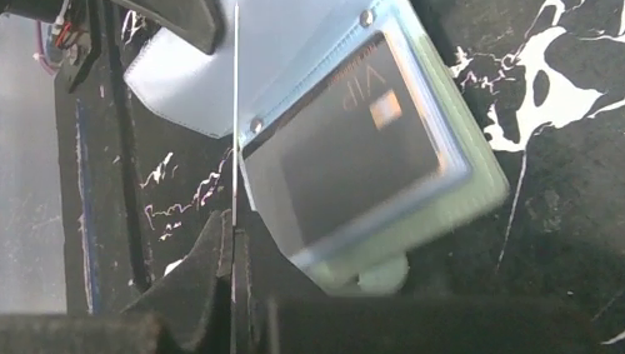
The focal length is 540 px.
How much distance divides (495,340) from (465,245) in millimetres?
139

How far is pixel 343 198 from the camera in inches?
7.66

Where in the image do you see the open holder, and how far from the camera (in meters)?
(413, 208), 0.174 meters

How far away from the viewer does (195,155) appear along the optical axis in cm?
29.5

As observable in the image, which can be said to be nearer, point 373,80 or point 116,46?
point 373,80

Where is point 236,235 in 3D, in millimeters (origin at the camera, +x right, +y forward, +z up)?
(-17, 118, -13)

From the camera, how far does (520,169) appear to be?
15.9 cm

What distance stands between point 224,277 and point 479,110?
0.351 feet

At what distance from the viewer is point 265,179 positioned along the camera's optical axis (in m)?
0.23

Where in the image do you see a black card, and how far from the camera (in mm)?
[351,139], 193 mm

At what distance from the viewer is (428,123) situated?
17.1cm

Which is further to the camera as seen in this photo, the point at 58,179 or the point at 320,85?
the point at 58,179

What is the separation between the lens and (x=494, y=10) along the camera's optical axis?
169 mm

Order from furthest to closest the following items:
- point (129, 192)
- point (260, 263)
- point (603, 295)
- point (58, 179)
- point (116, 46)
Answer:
point (58, 179)
point (116, 46)
point (129, 192)
point (603, 295)
point (260, 263)

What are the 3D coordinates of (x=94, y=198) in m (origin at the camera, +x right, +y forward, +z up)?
(-0.173, 0.413, -0.017)

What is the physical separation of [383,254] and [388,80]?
0.06 m

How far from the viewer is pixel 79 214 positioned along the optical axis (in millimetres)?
425

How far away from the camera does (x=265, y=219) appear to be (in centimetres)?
22.6

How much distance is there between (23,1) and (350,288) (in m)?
0.43
